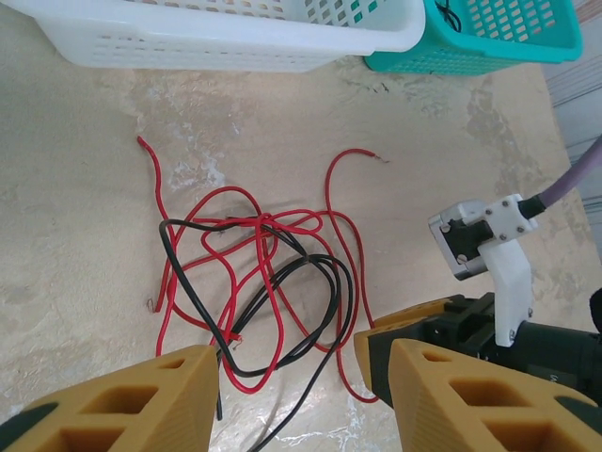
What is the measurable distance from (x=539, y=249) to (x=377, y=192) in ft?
0.918

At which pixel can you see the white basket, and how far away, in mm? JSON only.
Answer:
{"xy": [235, 42], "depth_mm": 184}

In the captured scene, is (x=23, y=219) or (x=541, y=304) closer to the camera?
(x=23, y=219)

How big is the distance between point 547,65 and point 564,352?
0.639m

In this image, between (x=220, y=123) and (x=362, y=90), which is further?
(x=362, y=90)

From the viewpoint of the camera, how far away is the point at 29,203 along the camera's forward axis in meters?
0.213

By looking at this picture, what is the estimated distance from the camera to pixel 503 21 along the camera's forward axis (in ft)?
1.454

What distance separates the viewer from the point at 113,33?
15.9 centimetres

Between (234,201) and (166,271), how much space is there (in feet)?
0.236

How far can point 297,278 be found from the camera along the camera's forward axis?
0.293m

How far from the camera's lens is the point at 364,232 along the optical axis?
336mm

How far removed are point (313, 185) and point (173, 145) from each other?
119 millimetres

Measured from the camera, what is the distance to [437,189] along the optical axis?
39.7 cm

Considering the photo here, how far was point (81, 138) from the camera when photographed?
23.3 cm

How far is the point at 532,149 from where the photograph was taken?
1.692ft

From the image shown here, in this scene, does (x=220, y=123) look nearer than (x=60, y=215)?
No

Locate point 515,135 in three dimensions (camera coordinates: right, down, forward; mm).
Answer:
(301, -121, 499)

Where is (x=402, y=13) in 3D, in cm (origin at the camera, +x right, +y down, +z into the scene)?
(7.5, -15.0, 25.9)
